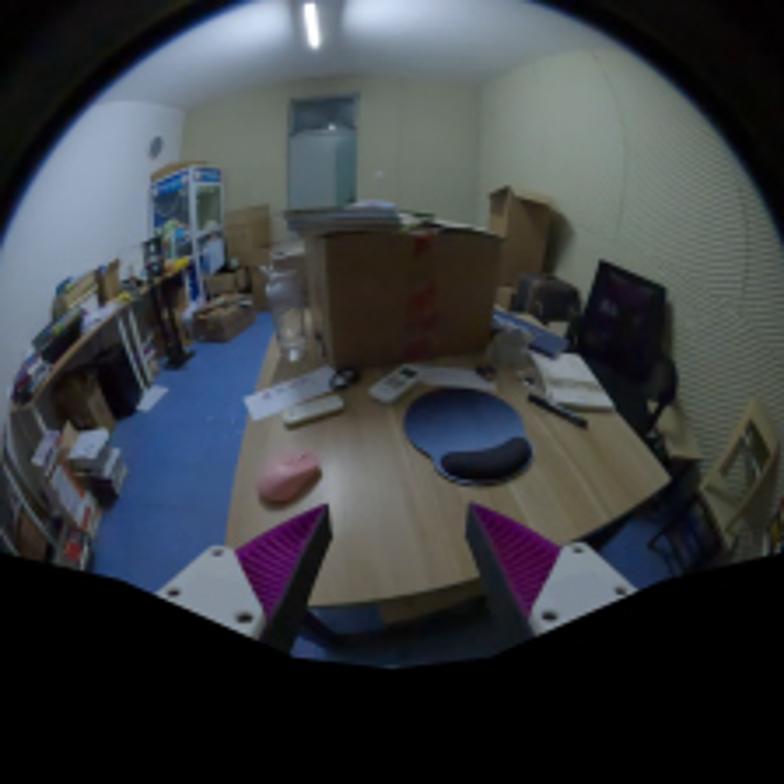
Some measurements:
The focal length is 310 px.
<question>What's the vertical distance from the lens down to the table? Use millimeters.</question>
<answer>about 370 millimetres</answer>
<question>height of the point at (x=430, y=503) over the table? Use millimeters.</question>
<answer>about 0 millimetres</answer>
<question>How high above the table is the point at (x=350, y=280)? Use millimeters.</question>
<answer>about 216 millimetres</answer>
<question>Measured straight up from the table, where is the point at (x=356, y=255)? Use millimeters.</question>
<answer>about 265 millimetres</answer>
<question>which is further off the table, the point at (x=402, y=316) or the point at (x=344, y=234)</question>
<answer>the point at (x=344, y=234)</answer>
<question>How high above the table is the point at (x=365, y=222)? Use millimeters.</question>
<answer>about 330 millimetres</answer>
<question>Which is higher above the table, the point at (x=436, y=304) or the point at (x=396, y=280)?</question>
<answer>the point at (x=396, y=280)</answer>
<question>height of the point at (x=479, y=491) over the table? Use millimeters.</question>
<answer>about 0 millimetres</answer>
